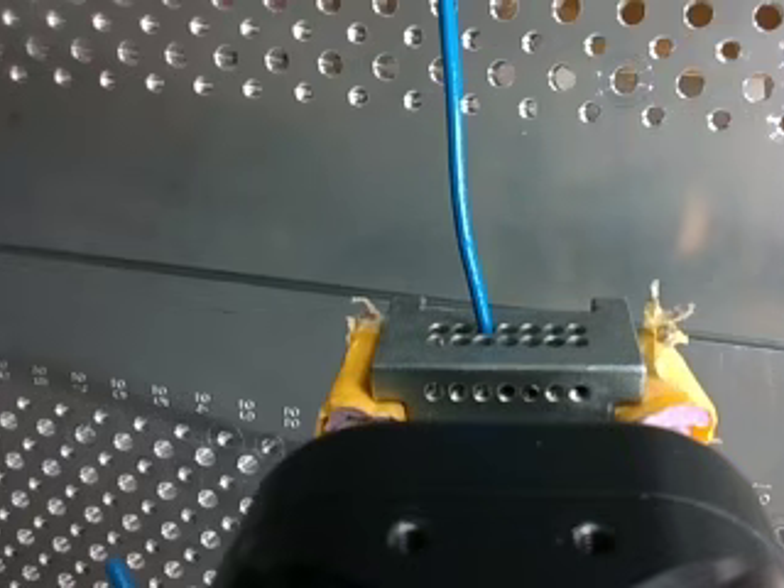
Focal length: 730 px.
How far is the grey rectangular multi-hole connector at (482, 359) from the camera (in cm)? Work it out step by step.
True size ≈ 4.2 cm
Edge pixels: (376, 358), (640, 361)
Apparent size = √((640 − 376)² + (361 − 358)²) = 264 px
Depth = focal length × true size ÷ apparent size = 730 × 4.2 ÷ 264 = 11.6 cm
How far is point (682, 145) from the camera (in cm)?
23.2
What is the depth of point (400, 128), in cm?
25.2
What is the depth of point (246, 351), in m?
0.292
